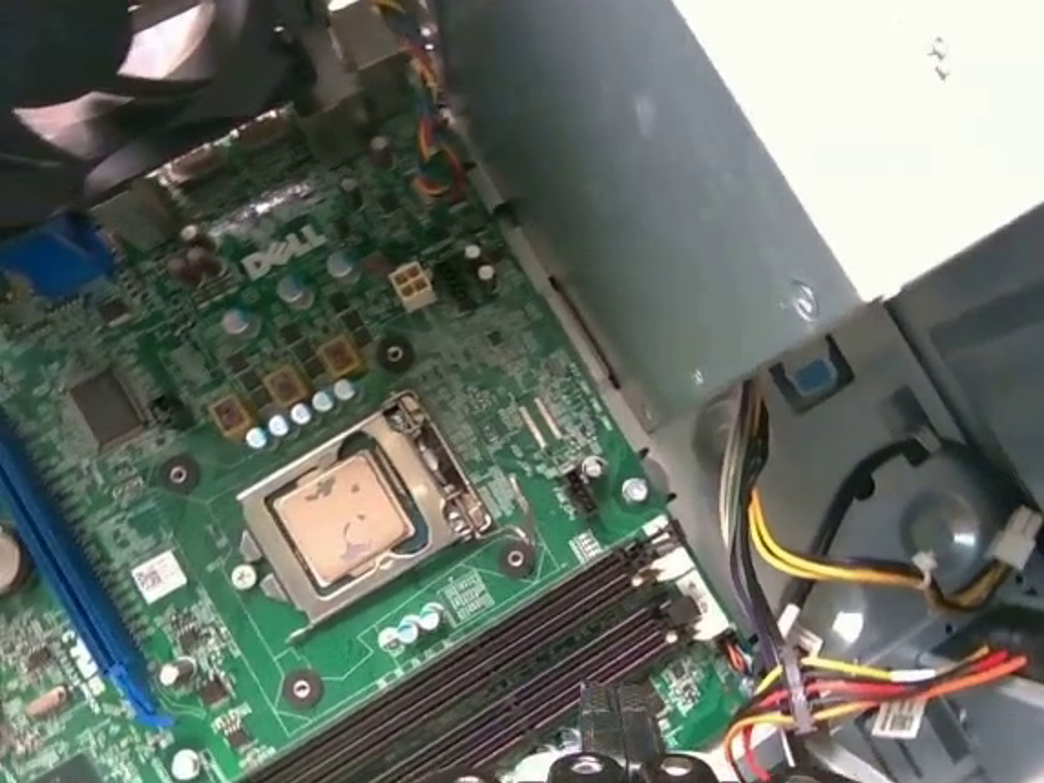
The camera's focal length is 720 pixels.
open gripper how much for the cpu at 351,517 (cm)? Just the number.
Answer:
3.3
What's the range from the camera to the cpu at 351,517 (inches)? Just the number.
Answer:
8.5
